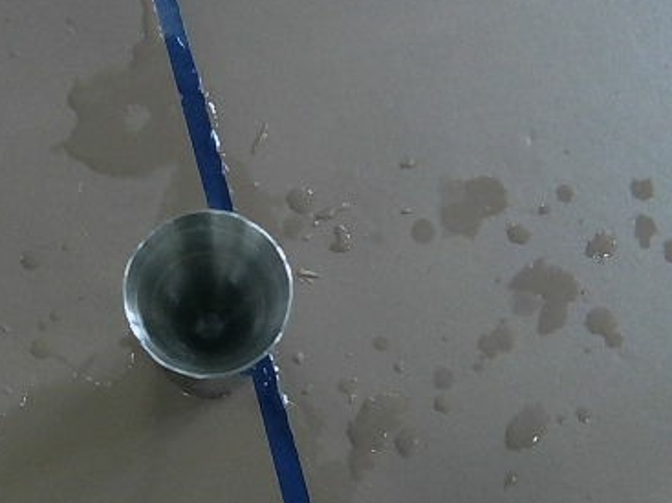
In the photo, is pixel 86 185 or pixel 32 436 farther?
pixel 86 185

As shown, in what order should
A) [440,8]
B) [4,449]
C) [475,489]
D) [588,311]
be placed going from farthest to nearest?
[440,8], [588,311], [475,489], [4,449]

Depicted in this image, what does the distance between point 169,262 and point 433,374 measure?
0.145 m

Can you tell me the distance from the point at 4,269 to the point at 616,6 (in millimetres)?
298

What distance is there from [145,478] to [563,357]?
18.1 cm

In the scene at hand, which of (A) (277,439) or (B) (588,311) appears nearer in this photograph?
(A) (277,439)

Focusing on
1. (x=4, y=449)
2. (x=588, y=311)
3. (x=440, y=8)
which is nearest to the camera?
(x=4, y=449)

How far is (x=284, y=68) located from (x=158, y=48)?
56 millimetres

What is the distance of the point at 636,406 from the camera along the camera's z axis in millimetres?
368

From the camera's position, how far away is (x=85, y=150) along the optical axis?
0.358 m

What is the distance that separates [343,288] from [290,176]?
0.176 ft

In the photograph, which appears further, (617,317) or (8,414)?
(617,317)

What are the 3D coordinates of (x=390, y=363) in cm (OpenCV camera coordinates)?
(2.3, 4.7, 35.7)

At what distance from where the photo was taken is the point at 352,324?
358 millimetres

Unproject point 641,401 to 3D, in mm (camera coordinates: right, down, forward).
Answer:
(128, 64, 369)

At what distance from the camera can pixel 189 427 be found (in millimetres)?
337

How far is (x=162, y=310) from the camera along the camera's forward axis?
0.873ft

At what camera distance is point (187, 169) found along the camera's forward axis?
1.193 feet

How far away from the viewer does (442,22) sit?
398mm

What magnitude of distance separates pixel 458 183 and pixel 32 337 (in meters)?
0.193

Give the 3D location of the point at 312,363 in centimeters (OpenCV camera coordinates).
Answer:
(-1.0, 4.6, 35.1)

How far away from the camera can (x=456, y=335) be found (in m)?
0.364

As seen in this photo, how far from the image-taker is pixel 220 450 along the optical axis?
1.105ft
